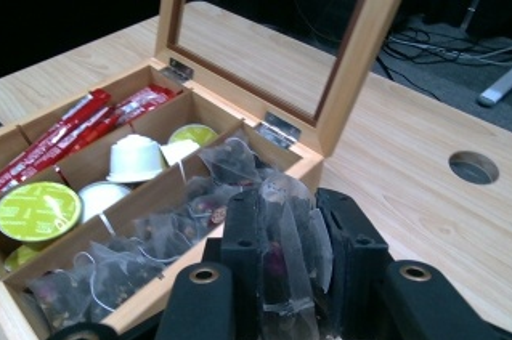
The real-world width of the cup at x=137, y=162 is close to four centimetres.
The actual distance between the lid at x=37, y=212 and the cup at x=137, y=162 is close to eight centimetres.
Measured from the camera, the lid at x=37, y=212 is twenty-four centimetres away.
